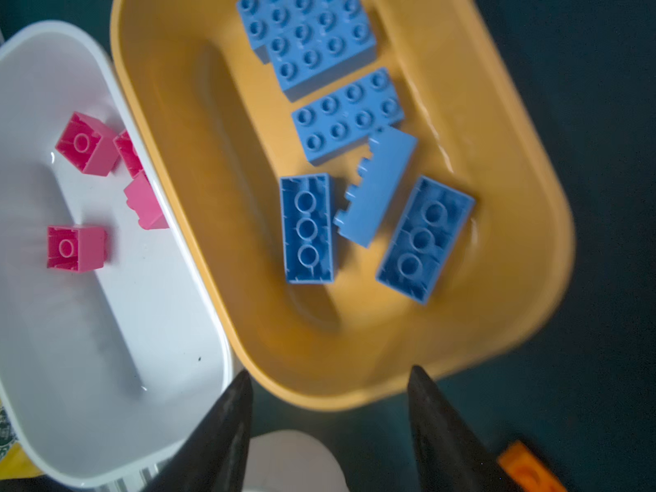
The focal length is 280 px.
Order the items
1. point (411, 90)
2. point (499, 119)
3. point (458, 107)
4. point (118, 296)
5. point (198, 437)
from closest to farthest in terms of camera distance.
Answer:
1. point (198, 437)
2. point (499, 119)
3. point (458, 107)
4. point (411, 90)
5. point (118, 296)

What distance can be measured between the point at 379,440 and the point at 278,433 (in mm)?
73

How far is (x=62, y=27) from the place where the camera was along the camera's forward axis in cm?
14.8

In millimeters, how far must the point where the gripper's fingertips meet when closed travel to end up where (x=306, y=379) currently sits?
60

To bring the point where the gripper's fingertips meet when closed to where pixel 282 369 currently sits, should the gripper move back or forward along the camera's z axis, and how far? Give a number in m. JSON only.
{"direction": "forward", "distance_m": 0.056}

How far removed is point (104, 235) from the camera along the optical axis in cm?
22.3

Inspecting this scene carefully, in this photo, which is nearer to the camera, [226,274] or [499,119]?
[499,119]

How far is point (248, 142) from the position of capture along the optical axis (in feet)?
0.653

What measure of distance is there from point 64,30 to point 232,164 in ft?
0.368

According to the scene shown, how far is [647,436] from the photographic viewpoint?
17.2 cm

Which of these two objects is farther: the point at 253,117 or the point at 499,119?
the point at 253,117

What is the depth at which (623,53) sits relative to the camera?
0.505ft

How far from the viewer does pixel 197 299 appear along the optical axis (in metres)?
0.220

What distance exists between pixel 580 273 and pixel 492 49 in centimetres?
13.6

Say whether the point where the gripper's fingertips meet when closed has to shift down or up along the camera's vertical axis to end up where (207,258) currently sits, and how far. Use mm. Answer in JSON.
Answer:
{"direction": "up", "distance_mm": 39}

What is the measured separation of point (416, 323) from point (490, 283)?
0.154ft

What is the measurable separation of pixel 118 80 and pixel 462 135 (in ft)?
0.639

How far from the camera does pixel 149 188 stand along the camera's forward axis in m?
0.185

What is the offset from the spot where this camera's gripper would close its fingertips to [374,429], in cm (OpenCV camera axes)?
(3.5, 7.7, 10.7)

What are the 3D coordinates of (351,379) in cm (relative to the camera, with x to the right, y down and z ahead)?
(1.2, 6.5, 14.9)

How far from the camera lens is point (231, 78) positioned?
196mm

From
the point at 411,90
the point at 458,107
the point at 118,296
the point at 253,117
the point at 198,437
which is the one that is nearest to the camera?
the point at 198,437

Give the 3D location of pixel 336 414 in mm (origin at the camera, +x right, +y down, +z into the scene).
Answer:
(6, 114, 209)

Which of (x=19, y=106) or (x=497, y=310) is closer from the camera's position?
(x=497, y=310)

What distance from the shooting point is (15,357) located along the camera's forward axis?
184 mm

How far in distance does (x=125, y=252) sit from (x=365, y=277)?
0.199m

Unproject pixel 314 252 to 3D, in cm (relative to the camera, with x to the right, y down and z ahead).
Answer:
(-0.9, 0.3, 18.2)
